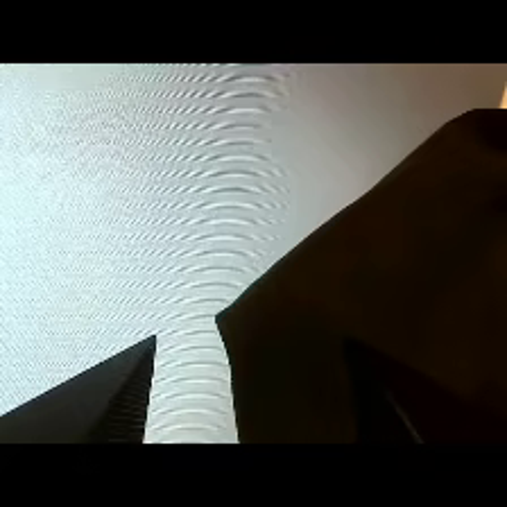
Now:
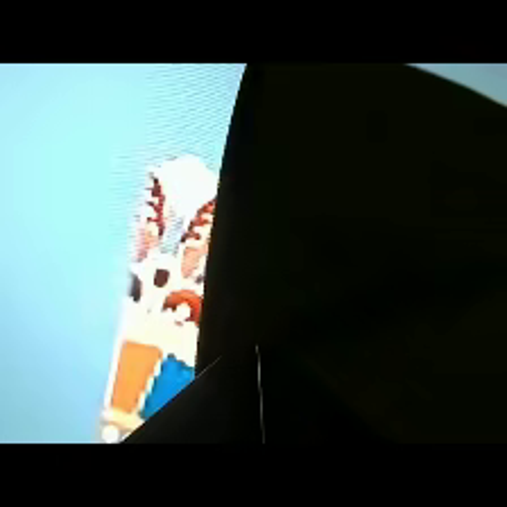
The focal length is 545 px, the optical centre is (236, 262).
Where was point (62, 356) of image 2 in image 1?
out of view
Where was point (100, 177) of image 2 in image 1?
out of view
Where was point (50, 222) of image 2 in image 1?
out of view
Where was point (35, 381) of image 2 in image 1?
out of view
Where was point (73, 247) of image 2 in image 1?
out of view
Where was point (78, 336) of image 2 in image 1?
out of view
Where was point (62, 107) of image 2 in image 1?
out of view
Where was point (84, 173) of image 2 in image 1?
out of view
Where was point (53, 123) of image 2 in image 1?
out of view
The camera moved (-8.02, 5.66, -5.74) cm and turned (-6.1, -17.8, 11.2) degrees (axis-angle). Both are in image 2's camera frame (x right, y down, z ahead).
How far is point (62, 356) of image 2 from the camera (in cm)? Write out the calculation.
Match in image 1: out of view, so can't triangulate
Depth ≈ 22.0 cm
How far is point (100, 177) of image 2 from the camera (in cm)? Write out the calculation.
Match in image 1: out of view, so can't triangulate
Depth ≈ 21.6 cm
